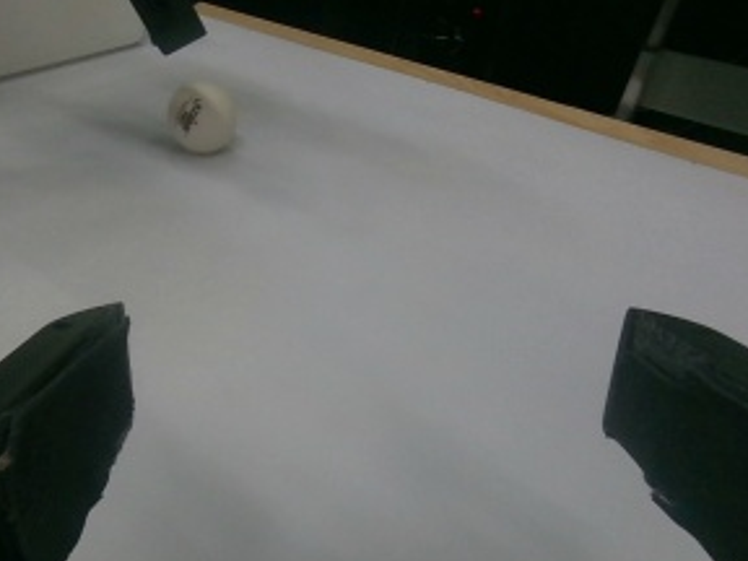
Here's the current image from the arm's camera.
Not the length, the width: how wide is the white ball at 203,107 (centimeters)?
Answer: 3.6 cm.
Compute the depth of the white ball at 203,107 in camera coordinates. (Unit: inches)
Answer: 12.3 in.
